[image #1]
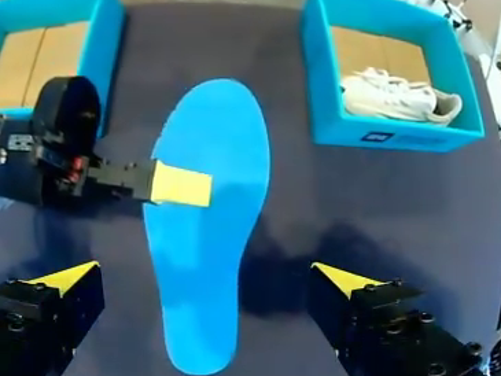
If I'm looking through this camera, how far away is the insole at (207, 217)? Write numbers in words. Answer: two hundred millimetres
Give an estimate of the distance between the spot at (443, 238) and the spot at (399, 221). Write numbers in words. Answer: one hundred forty-six millimetres
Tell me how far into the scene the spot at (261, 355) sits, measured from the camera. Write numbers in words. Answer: four hundred eighty-three millimetres
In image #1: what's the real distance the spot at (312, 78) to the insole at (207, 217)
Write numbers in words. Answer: four hundred thirty-three millimetres
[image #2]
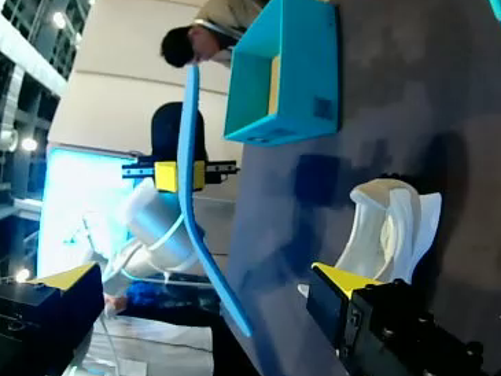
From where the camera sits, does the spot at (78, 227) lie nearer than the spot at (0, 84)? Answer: yes
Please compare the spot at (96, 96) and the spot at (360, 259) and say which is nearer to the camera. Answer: the spot at (360, 259)
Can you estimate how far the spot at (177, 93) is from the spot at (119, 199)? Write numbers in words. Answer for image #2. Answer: nine hundred eighty-three millimetres
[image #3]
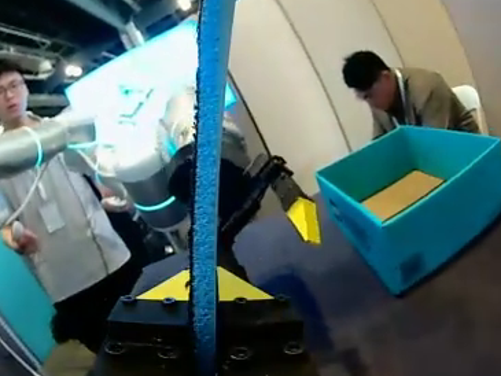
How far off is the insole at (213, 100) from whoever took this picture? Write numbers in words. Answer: sixty-eight millimetres
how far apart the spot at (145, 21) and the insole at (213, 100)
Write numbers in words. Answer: six thousand five hundred eighteen millimetres
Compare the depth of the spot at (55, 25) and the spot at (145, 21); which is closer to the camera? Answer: the spot at (55, 25)
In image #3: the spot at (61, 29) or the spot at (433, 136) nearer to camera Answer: the spot at (433, 136)
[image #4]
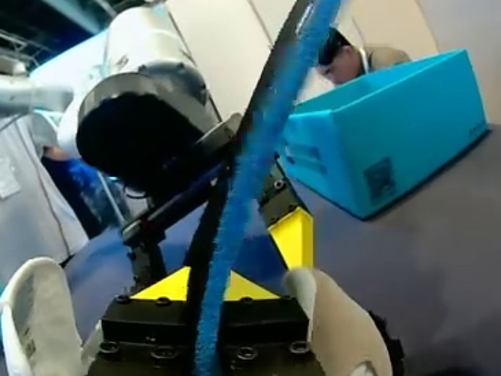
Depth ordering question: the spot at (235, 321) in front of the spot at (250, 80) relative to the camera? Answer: yes
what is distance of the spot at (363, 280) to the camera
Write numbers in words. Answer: two hundred forty-eight millimetres
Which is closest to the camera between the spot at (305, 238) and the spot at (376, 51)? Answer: the spot at (305, 238)
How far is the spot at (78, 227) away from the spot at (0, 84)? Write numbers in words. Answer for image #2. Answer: four thousand seven hundred fifty-six millimetres
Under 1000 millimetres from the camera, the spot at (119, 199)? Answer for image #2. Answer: no
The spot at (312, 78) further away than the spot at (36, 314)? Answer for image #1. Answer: yes
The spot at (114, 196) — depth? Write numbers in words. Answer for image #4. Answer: two thousand thirty-seven millimetres
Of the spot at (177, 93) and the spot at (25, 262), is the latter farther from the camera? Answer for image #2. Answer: yes
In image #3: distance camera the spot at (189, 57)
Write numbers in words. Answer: one thousand six hundred eighty-eight millimetres
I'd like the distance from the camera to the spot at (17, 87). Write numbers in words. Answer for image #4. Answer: four hundred forty-four millimetres
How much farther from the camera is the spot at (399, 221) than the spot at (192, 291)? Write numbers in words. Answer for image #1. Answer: three hundred forty-nine millimetres
